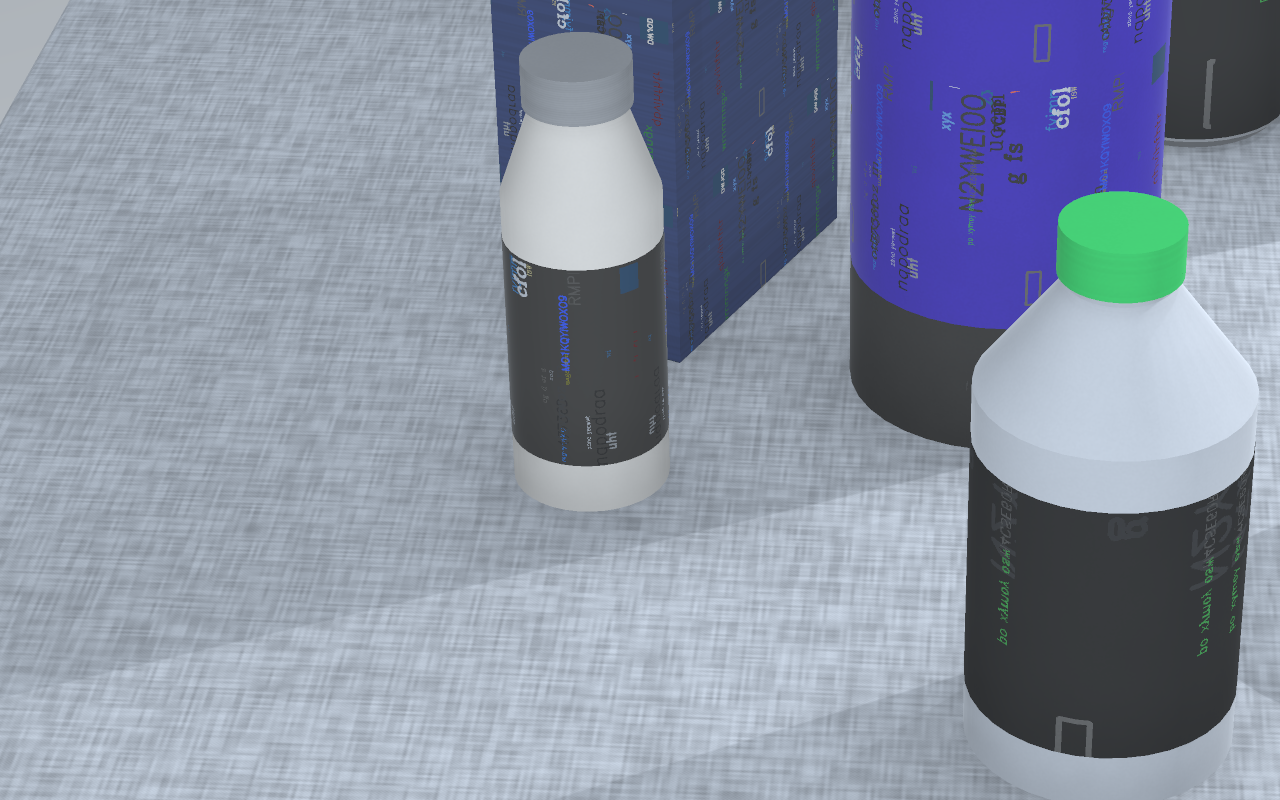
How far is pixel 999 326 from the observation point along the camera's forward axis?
985 mm

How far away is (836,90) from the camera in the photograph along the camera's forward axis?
109.9cm

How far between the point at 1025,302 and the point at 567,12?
15.5 centimetres

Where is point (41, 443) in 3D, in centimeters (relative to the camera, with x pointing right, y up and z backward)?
(-17.2, -1.3, -102.3)

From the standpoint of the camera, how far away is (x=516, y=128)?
1040 millimetres

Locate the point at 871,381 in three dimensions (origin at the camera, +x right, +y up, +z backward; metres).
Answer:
(0.067, 0.005, -1.022)

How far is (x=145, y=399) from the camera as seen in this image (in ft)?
3.419

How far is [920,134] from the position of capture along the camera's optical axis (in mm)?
964

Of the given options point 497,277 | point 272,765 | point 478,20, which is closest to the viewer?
point 272,765

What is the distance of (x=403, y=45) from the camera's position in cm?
123.9

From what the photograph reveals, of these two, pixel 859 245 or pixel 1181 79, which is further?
pixel 1181 79

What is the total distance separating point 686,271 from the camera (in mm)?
1039

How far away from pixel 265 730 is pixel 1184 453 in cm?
24.8

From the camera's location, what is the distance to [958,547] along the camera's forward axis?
966mm

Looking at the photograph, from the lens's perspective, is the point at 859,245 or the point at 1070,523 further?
the point at 859,245

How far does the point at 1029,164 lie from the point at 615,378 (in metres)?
0.126

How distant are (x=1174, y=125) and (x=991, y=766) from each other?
1.103ft
